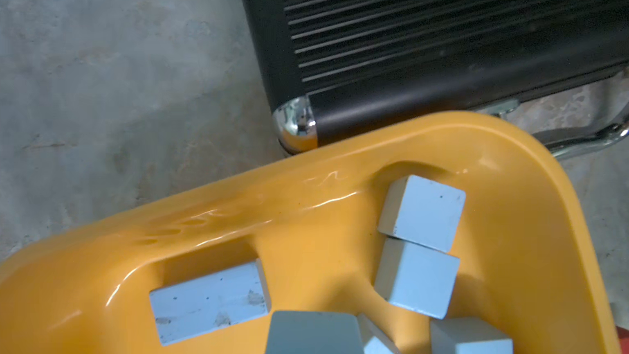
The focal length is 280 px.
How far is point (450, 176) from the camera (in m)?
0.15
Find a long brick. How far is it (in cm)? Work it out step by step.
Location: (209, 302)
Edges: (155, 319), (262, 288)
Apparent size = √((262 - 155)² + (319 - 288)²) = 111 px
True size ≈ 6.0 cm
Depth = focal length · true size / apparent size = 280 · 6.0 / 111 = 15.1 cm
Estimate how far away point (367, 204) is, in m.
0.17
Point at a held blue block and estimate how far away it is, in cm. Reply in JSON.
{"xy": [311, 343], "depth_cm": 8.2}
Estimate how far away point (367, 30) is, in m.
0.10
